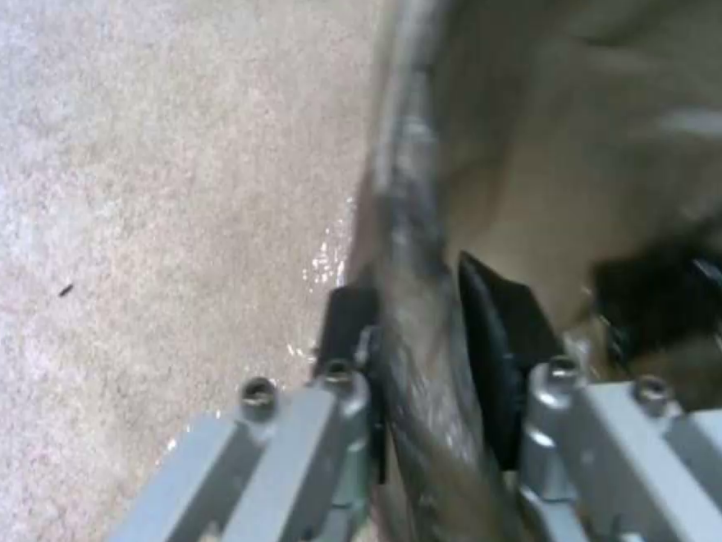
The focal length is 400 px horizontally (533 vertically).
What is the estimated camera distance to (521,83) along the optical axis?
18.3cm

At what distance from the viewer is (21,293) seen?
312mm

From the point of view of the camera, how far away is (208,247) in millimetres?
339

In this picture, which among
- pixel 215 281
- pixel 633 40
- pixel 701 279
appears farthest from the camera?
pixel 215 281

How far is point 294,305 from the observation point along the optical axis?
33.2cm

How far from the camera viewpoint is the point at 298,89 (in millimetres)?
403

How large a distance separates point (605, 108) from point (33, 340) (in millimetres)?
389

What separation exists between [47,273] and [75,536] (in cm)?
15.0

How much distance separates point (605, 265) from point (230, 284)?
0.885 ft

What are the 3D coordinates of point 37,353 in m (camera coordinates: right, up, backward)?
(-0.237, -0.045, -0.299)

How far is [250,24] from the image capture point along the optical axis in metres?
0.419

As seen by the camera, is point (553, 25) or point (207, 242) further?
point (207, 242)

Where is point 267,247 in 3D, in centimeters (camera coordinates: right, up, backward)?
(-7.9, 1.4, -34.5)

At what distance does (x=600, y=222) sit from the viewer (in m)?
0.230

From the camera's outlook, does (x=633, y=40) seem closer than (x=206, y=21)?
Yes

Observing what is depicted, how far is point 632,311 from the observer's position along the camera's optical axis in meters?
0.239

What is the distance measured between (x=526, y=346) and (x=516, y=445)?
0.019 metres
